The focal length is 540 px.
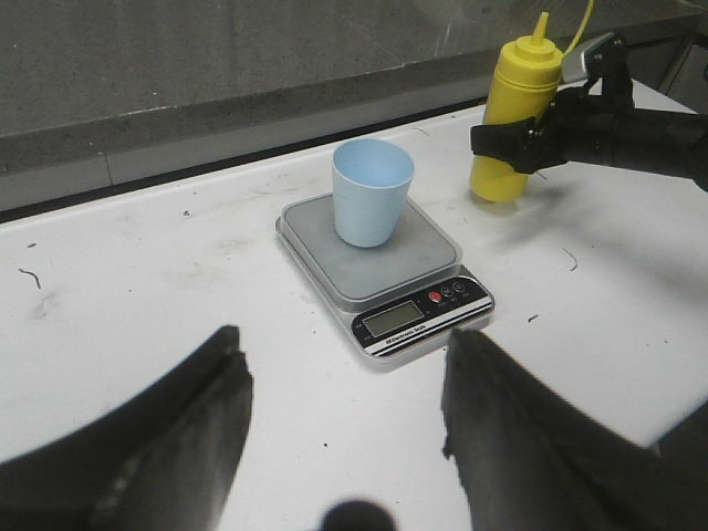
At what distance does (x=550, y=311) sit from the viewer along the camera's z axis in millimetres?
534

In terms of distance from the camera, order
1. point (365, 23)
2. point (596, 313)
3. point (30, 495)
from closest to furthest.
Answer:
point (30, 495), point (596, 313), point (365, 23)

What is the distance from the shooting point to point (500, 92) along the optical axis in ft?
1.737

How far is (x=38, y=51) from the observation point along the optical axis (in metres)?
0.620

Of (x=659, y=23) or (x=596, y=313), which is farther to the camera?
(x=659, y=23)

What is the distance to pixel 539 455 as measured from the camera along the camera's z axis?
78mm

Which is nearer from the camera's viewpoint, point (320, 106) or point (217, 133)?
point (217, 133)

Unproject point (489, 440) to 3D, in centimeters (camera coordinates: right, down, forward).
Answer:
(2.3, 3.5, 9.4)

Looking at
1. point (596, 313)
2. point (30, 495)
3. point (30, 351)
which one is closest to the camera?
point (30, 495)

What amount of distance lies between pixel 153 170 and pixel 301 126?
0.186m

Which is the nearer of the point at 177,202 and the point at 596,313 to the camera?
the point at 596,313

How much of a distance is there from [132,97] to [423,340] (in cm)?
38.6

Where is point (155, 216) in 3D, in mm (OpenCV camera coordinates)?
(-212, -26, 578)

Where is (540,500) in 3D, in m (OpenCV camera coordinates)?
(0.026, 0.036, 0.076)

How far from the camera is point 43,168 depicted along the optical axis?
539 millimetres

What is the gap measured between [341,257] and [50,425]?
26.4 cm

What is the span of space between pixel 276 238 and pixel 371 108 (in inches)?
10.10

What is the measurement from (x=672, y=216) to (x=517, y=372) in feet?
2.246

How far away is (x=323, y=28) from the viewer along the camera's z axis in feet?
2.477

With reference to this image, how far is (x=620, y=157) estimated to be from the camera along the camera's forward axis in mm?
492

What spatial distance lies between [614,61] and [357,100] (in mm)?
313

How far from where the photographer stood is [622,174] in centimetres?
73.5

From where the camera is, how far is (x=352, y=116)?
71.8 cm
